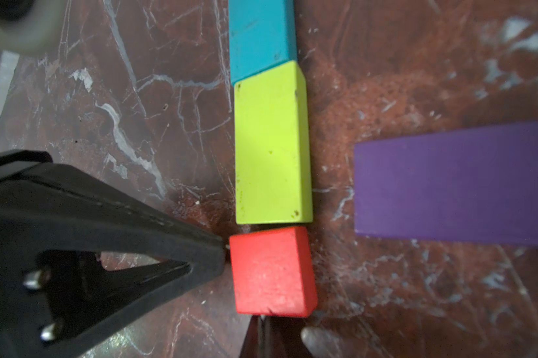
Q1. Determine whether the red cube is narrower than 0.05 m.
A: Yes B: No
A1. A

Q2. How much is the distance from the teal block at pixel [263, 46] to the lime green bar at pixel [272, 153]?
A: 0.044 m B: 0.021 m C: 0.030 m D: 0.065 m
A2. A

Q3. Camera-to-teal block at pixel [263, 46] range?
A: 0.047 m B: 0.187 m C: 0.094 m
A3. C

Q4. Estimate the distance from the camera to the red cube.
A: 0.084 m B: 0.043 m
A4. A

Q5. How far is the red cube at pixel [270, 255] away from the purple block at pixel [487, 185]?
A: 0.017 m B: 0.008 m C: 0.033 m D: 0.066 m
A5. D

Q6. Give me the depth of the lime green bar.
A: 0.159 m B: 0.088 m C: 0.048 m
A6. B

